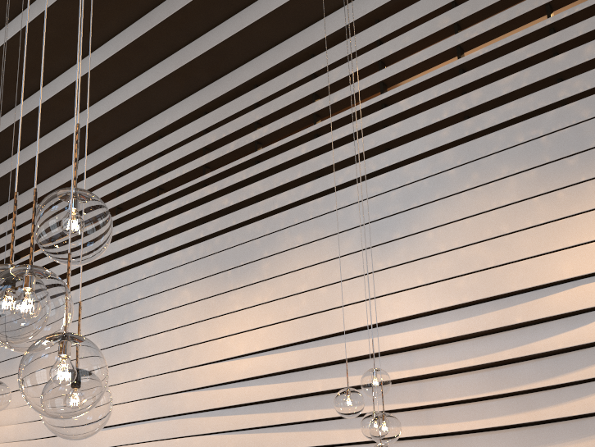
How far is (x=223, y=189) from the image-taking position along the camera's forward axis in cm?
605

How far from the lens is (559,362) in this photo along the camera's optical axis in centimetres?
413

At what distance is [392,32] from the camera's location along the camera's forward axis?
555cm

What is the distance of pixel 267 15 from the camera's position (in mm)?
5845

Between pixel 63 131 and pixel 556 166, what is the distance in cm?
485

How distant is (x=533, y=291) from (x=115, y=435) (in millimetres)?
3670

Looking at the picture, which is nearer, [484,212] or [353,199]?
[484,212]

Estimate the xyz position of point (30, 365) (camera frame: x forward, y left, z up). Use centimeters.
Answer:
(128, 49, -26)

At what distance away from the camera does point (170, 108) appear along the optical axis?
22.5 feet

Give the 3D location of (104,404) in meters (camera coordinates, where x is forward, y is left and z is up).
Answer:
(1.60, 0.44, -0.41)

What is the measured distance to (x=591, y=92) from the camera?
4.42m

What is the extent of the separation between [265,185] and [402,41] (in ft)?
4.71

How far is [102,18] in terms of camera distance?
20.6 ft

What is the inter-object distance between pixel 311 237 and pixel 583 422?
2213 mm

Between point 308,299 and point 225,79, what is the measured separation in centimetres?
231

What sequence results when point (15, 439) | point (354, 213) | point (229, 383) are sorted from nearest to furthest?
1. point (354, 213)
2. point (229, 383)
3. point (15, 439)

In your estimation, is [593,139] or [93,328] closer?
[593,139]

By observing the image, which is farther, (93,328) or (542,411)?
(93,328)

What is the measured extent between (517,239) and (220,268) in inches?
94.5

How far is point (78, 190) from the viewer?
1.54m

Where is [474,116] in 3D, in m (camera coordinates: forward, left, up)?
(4.78, -1.12, 0.66)

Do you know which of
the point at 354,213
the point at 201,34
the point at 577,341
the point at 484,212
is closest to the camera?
the point at 577,341

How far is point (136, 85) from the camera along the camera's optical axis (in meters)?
6.68
